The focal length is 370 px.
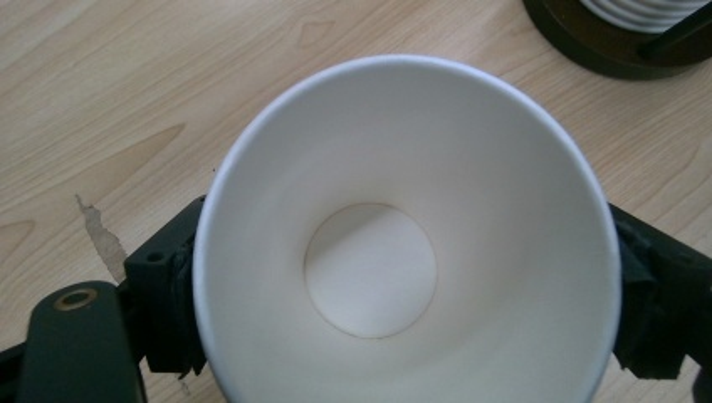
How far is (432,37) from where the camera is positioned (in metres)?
0.174

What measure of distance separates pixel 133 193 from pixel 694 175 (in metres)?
0.249

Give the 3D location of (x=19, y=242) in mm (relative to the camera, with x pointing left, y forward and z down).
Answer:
(137, 147, 17)

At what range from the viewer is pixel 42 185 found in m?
0.152

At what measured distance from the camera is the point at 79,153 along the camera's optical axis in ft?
0.510

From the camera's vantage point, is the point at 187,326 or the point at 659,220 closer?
the point at 187,326

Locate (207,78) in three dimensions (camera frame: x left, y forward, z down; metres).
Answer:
(0.068, 0.165, -0.056)

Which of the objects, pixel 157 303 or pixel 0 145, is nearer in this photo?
pixel 157 303

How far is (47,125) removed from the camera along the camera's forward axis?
0.157m

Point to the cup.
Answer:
[395,244]

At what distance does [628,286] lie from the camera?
6.6cm

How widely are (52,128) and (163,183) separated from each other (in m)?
0.055

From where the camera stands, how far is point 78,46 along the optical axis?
16.5 cm

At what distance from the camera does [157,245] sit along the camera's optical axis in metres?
0.068

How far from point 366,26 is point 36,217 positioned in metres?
0.166

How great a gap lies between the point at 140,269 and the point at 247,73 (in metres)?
0.126

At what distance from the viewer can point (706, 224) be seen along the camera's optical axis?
0.160 meters

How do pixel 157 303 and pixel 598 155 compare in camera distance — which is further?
pixel 598 155
